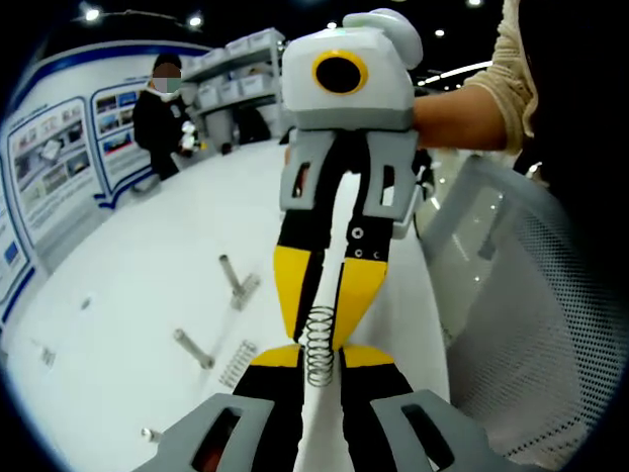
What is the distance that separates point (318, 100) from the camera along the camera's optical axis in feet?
0.337

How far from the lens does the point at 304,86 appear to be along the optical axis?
0.316 feet

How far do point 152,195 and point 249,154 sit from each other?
1.941 feet

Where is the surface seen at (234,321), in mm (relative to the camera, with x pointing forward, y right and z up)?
(217, -91, -96)

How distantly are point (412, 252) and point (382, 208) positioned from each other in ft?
0.698

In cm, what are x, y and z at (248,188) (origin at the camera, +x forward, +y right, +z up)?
(59.3, -19.2, 13.9)

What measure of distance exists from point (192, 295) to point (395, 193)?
277mm

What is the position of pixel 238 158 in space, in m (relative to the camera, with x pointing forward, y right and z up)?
(1.075, -0.418, 0.430)

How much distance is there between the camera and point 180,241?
1.259 ft

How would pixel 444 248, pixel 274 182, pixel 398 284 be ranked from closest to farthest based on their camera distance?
pixel 398 284 < pixel 444 248 < pixel 274 182

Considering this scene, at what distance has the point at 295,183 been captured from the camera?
0.126 m

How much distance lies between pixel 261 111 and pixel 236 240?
2.213 metres

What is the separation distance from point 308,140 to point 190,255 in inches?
12.34

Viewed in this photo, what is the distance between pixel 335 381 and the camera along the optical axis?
155mm

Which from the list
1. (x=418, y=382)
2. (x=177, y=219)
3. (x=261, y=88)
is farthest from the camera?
(x=261, y=88)

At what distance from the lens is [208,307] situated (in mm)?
236

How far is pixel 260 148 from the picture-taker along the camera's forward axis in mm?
1271

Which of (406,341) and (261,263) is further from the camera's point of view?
(261,263)

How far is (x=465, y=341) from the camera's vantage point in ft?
0.556

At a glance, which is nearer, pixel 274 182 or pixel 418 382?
pixel 418 382

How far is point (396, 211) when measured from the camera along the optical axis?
0.102 metres

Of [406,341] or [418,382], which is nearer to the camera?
[418,382]

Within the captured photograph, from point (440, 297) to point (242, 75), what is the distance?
159.64 inches
